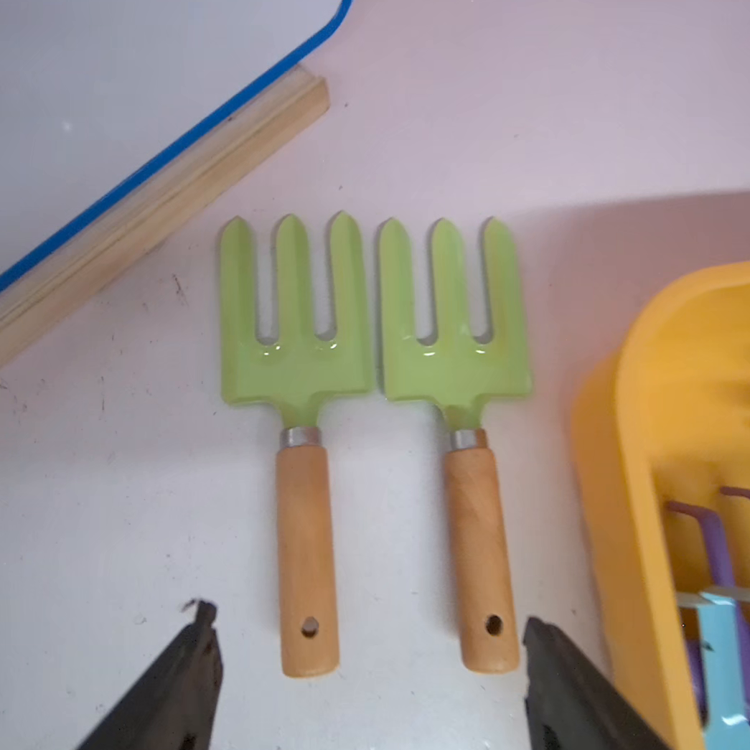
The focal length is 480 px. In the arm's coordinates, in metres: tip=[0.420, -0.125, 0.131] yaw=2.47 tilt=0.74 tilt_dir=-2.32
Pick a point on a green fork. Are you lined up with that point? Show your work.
Green fork: pixel (290, 373)
Going straight down, the gripper lands at: (347, 582)
Error right in the picture ≈ -0.027 m
Error up in the picture ≈ 0.084 m
Picture right, in the arm's axes = (cos(yaw), sin(yaw)) = (cos(2.47), sin(2.47)) = (-0.783, 0.622)
Picture up, in the arm's axes = (-sin(yaw), cos(yaw)) = (-0.622, -0.783)
Move = error right × picture right + error up × picture up = -0.027 × (-0.783, 0.622) + 0.084 × (-0.622, -0.783) = (-0.031, -0.083) m
Goal = tip + move = (0.420, -0.125) + (-0.031, -0.083) = (0.389, -0.208) m
Length of the move = √((-0.031)² + (-0.083)²) = 0.089 m
Lined up (within 0.02 m)? 0.089 ≥ 0.02, so no
